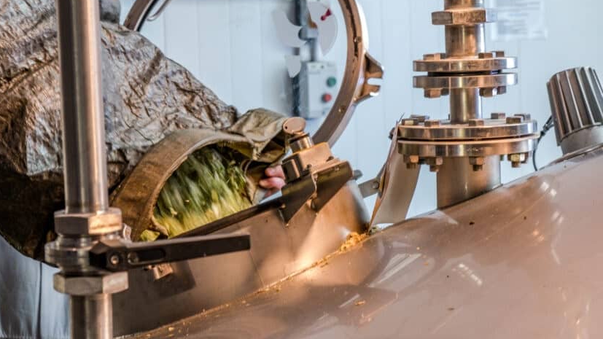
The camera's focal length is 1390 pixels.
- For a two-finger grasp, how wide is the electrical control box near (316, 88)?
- Just about 14.9 cm.
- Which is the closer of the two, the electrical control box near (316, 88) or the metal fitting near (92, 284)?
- The metal fitting is closer.
